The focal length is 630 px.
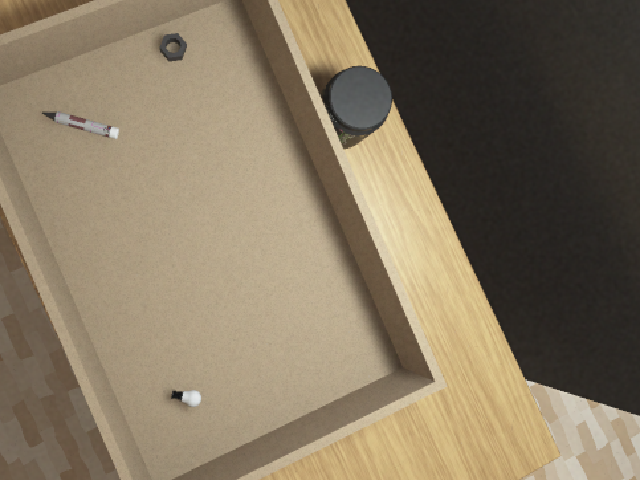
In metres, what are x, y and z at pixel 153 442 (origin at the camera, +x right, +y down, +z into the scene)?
(-0.224, 0.271, 0.836)

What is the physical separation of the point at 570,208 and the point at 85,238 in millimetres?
670

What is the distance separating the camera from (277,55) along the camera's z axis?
33.09 inches

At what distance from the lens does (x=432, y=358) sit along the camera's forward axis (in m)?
0.800

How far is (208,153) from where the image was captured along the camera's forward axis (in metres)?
0.870

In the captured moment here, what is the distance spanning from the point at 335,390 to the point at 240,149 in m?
0.362

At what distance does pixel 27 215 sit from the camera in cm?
75.8

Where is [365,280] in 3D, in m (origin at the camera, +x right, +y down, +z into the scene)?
(0.062, 0.057, 0.908)

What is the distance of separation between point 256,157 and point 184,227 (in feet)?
0.460

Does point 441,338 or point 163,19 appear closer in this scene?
point 163,19

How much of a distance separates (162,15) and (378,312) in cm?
50.6

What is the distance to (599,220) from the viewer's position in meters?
0.872

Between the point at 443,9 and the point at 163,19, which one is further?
the point at 443,9

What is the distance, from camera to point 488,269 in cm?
124.2

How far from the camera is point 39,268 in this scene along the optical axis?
0.707 m

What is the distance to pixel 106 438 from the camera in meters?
0.714
